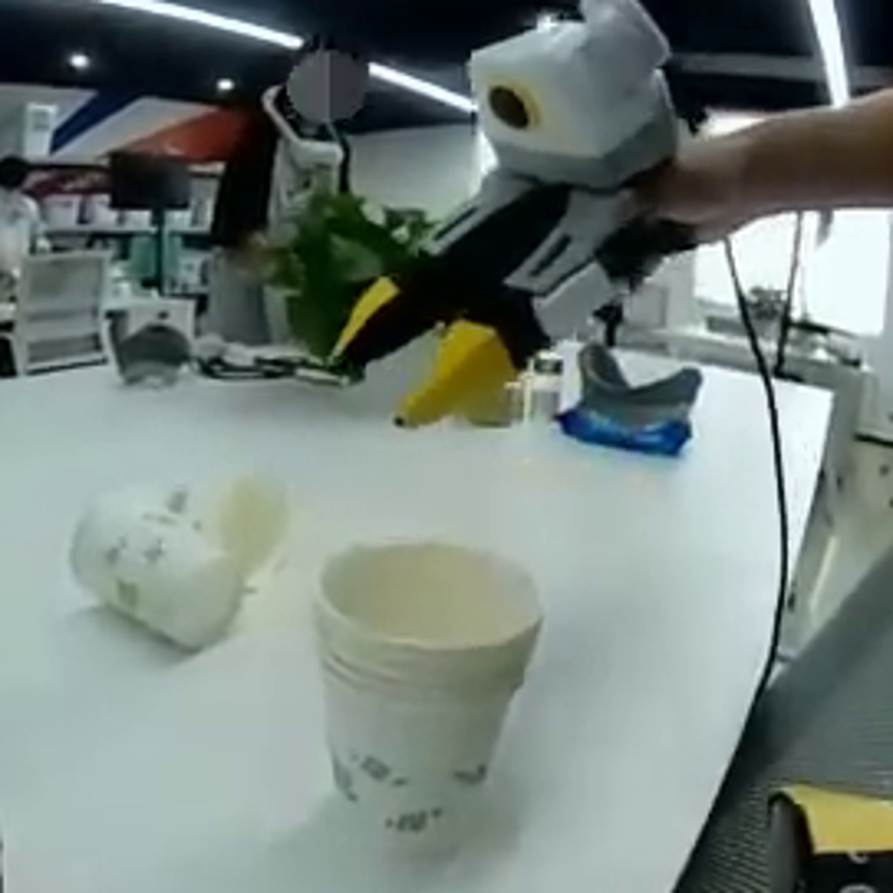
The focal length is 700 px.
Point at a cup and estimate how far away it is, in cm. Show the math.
Position in the image: (420, 759)
Opposite edges: (327, 695), (515, 695)
Size in pixels = 515 - 327 = 188 px
Physical size ~ 5.9 cm
Distance = focal length * physical size / size in pixels = 700 * 5.9 / 188 = 22.0 cm
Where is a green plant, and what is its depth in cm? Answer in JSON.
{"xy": [347, 242], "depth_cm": 84.4}
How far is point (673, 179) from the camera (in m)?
0.275
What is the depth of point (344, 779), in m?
0.231
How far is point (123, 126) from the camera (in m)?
5.188
